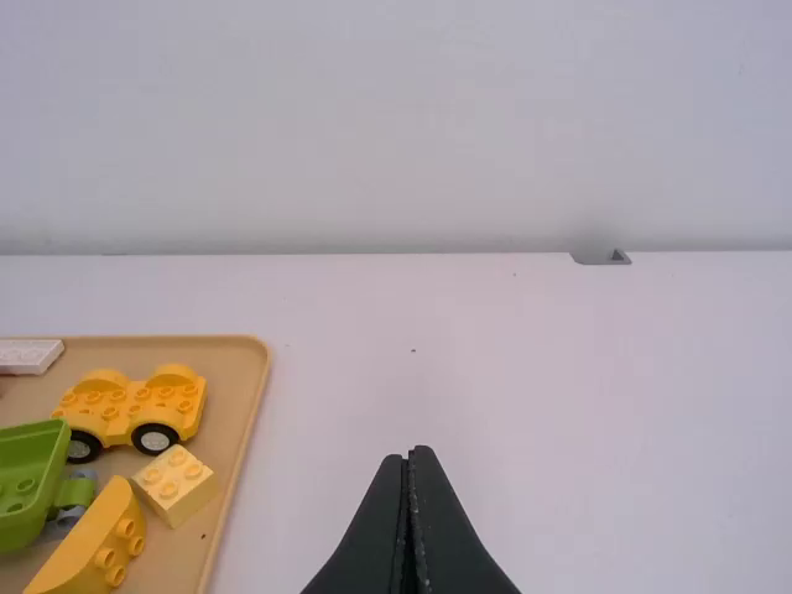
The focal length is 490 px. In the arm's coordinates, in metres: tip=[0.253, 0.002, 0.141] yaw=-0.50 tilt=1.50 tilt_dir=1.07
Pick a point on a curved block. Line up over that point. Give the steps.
Curved block: at (94, 545)
Where the gripper would land: below the picture
Gap right in the picture: about -0.155 m
Gap up in the picture: about 0.081 m
Picture right, in the arm's axes = (cos(yaw), sin(yaw)) = (cos(-0.50), sin(-0.50)) = (0.878, -0.479)
Picture up, in the arm's axes = (-sin(yaw), cos(yaw)) = (0.479, 0.878)
Move = gap right * picture right + gap up * picture up = -0.155 * (0.878, -0.479) + 0.081 * (0.479, 0.878) = (-0.097, 0.145) m
Target = tip + move = (0.253, 0.002) + (-0.097, 0.145) = (0.156, 0.147) m
Length of the move = sqrt((-0.097)^2 + 0.145^2) = 0.174 m
Lined up to begin with (within 0.02 m)? 0.174 >= 0.02, so no
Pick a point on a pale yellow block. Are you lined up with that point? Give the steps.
Pale yellow block: at (177, 484)
Where the gripper would land: below the picture
Gap right in the picture: about -0.132 m
Gap up in the picture: about 0.123 m
Picture right, in the arm's axes = (cos(yaw), sin(yaw)) = (cos(-0.50), sin(-0.50)) = (0.878, -0.479)
Picture up, in the arm's axes = (-sin(yaw), cos(yaw)) = (0.479, 0.878)
Move = gap right * picture right + gap up * picture up = -0.132 * (0.878, -0.479) + 0.123 * (0.479, 0.878) = (-0.057, 0.171) m
Target = tip + move = (0.253, 0.002) + (-0.057, 0.171) = (0.196, 0.173) m
Length of the move = sqrt((-0.057)^2 + 0.171^2) = 0.180 m
Lined up (within 0.02 m)? 0.180 >= 0.02, so no
